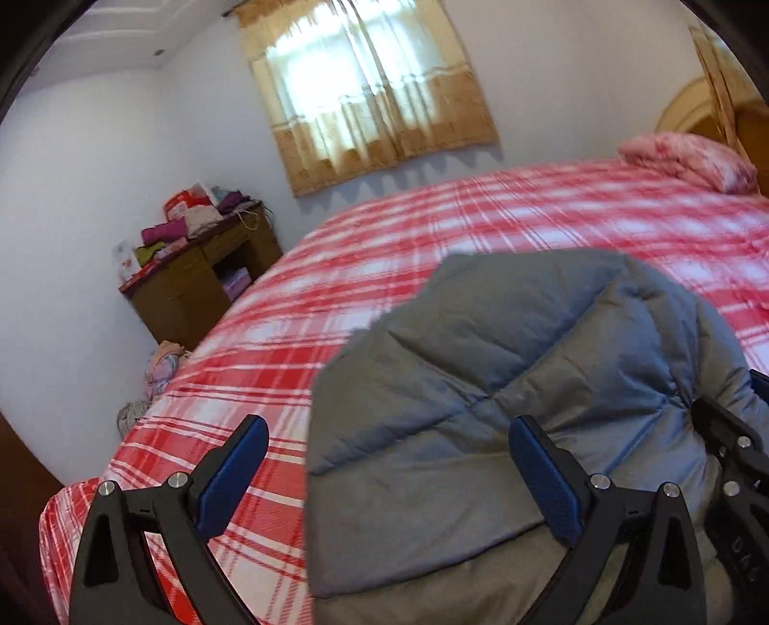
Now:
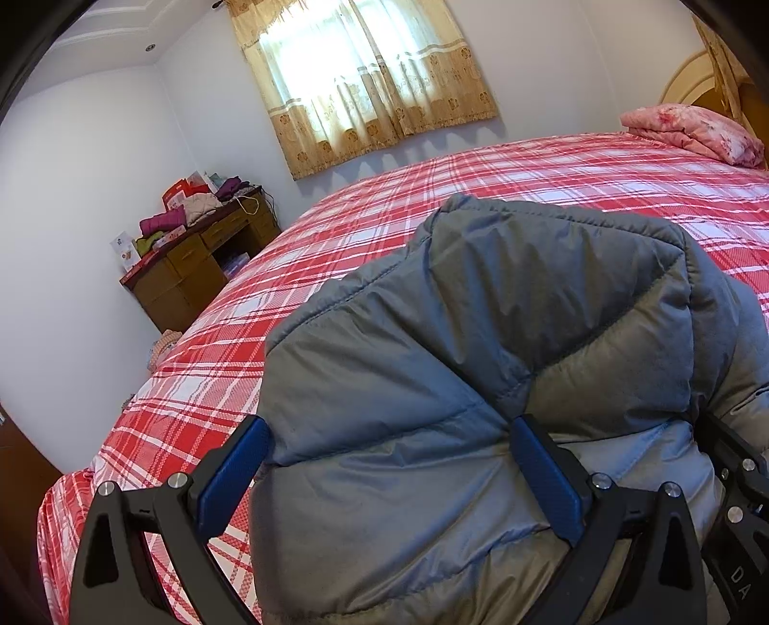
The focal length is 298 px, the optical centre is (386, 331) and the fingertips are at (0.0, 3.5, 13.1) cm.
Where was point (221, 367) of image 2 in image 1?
[244, 392]
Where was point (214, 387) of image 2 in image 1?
[239, 411]
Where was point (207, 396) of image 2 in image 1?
[232, 420]
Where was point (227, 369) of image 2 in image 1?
[251, 395]
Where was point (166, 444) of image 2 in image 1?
[191, 464]
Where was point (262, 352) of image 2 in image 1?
[289, 382]
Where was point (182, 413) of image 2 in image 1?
[207, 434]
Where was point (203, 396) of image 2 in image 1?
[228, 420]
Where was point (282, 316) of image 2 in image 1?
[303, 346]
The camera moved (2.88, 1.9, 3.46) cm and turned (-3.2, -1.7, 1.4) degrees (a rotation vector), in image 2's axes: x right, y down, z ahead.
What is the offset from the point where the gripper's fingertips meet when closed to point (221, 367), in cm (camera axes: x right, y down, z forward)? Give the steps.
Same point in image 1: (244, 392)
Lens distortion: too large to triangulate
Depth by eye ≈ 30.9 cm
Right of the camera ≈ -19.4 cm
Down from the camera ≈ 4.2 cm
From the fingertips = (right, down, depth) - fingertips = (-19.4, 4.2, 30.9) - (0.0, 3.5, 13.1) = (-19.4, 0.7, 17.8) cm
Is that point where the fingertips would close? no
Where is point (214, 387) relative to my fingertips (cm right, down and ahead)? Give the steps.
Same point in image 1: (239, 411)
Lens distortion: too large to triangulate
Depth by eye ≈ 28.1 cm
Right of the camera ≈ -18.8 cm
Down from the camera ≈ 6.0 cm
From the fingertips = (right, down, depth) - fingertips = (-18.8, 6.0, 28.1) - (0.0, 3.5, 13.1) = (-18.8, 2.5, 15.0) cm
Is that point where the fingertips would close? no
